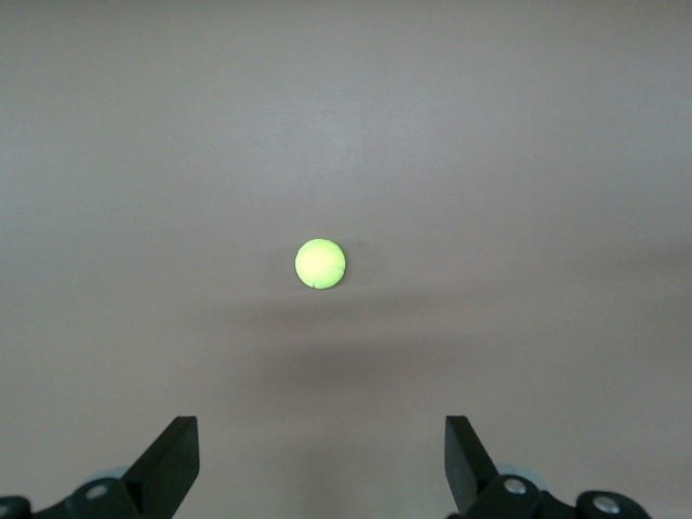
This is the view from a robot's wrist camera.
Operator: From where this photo was taken, how far away is the spot at pixel [456, 27]? Answer in a sentence.
Robot: The camera is 549mm from the spot at pixel [456, 27].
Operator: How far away does the spot at pixel [560, 280] sit from the point where this was shot? Tell me briefly.
Robot: 594mm from the camera.
Operator: what depth is the spot at pixel [498, 337] at
Answer in a sentence.
Robot: The camera is 606mm from the spot at pixel [498, 337].
Operator: Would you say the spot at pixel [403, 38] lies more than 1000mm from where the camera is?
Robot: no
Operator: Depth to the spot at pixel [30, 372], please. Tell me briefly.
Robot: Looks like 622mm.
